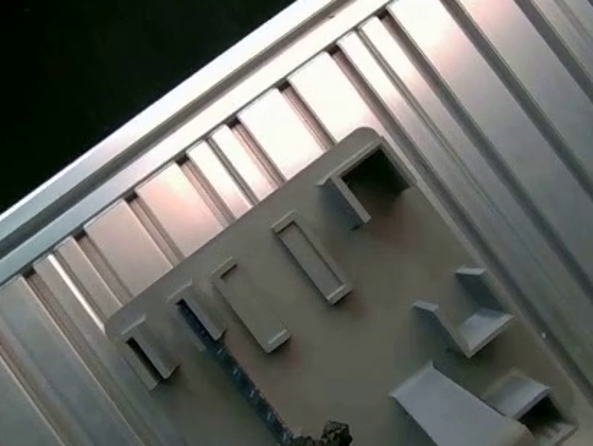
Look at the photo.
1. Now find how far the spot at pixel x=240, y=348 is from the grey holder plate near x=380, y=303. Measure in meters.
~0.090m
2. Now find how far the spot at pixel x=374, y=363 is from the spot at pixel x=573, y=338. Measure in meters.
~0.129m
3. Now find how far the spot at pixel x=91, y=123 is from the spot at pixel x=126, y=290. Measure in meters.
~0.905m
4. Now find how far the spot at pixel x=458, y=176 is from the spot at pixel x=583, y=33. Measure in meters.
~0.127m
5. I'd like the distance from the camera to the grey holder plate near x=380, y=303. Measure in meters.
0.354m from the camera.
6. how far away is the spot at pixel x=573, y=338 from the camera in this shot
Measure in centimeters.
It's 36.6cm away.
